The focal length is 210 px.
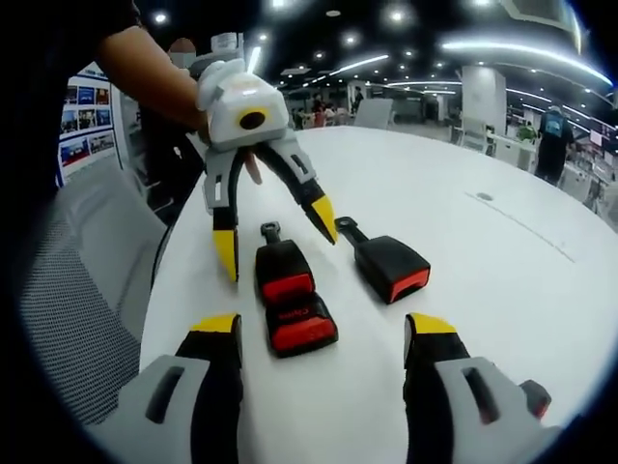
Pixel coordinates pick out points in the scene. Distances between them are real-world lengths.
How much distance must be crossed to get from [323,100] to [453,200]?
255.99 inches

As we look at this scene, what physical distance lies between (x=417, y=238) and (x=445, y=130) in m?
5.51

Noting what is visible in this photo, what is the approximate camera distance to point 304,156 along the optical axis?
0.684 feet

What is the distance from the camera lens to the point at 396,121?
16.262 feet

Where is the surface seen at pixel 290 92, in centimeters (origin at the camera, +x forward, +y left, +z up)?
(534.2, 79.9, 423.9)

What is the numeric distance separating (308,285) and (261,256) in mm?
64

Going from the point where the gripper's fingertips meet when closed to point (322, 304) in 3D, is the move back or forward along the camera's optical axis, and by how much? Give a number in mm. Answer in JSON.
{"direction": "forward", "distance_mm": 29}

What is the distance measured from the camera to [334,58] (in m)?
4.50

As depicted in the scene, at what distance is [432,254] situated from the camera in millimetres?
219

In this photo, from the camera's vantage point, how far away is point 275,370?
0.423 feet

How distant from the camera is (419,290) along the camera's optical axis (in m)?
0.18

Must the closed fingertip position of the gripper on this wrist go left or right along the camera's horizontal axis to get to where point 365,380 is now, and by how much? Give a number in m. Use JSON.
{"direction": "right", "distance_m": 0.032}

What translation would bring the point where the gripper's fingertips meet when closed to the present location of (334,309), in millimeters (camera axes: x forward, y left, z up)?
(52, -13, -14)

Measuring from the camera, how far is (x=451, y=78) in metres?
3.38

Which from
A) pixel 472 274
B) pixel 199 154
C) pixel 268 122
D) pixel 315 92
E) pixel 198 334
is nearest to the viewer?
pixel 198 334

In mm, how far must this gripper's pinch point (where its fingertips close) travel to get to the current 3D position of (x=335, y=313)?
52

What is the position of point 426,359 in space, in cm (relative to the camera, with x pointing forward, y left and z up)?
(6.2, -4.6, -5.4)

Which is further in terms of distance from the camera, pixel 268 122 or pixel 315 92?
pixel 315 92

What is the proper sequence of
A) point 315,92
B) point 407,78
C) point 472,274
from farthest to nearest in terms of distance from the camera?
point 315,92 > point 407,78 > point 472,274

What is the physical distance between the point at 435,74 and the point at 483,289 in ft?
20.96

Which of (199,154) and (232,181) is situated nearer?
(232,181)

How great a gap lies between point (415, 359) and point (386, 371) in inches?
2.78

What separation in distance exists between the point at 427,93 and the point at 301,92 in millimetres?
3806

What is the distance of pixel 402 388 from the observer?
0.10m

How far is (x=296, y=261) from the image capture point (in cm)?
19.5

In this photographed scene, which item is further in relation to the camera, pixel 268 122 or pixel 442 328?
pixel 268 122

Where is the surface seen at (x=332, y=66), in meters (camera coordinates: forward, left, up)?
(4.810, -0.520, 4.963)
